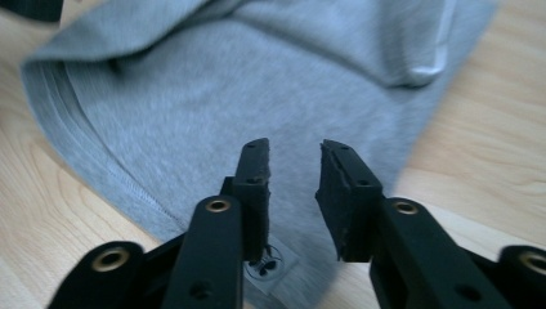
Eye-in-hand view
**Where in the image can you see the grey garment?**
(x=213, y=97)

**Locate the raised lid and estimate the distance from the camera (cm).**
not in frame

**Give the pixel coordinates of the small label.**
(x=271, y=265)

